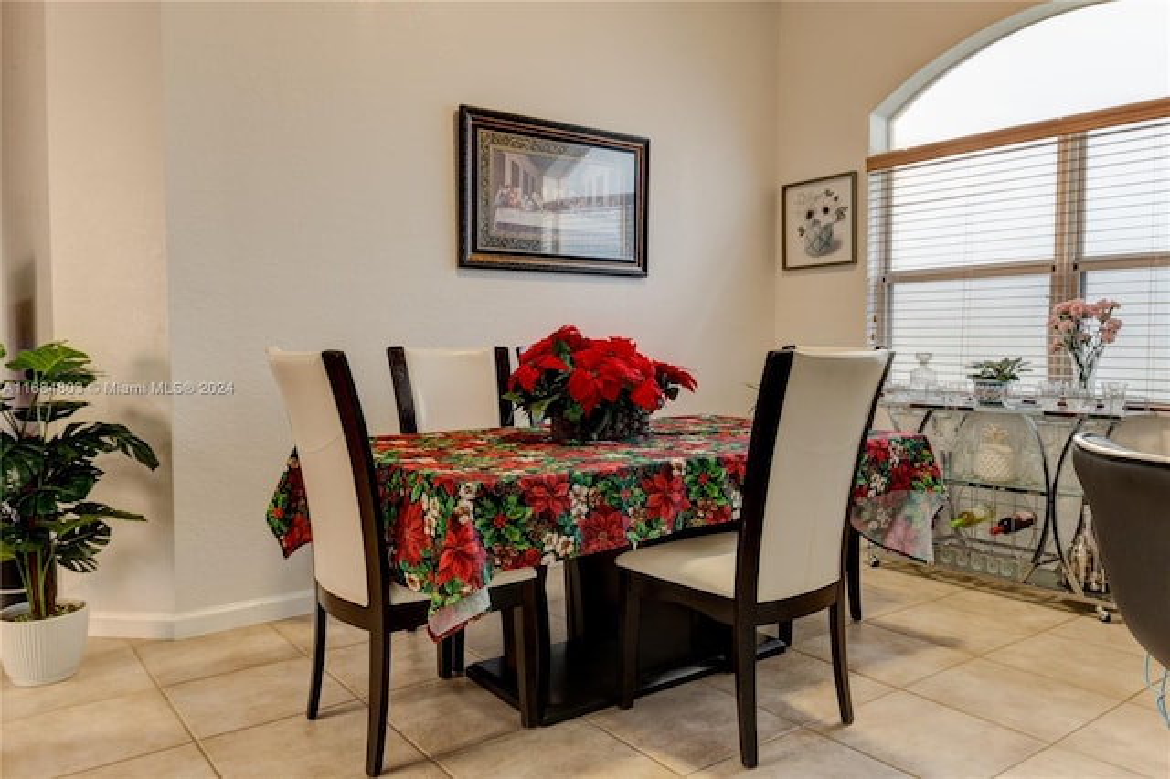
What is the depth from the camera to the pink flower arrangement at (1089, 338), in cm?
328.7
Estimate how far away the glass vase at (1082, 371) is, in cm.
329.5
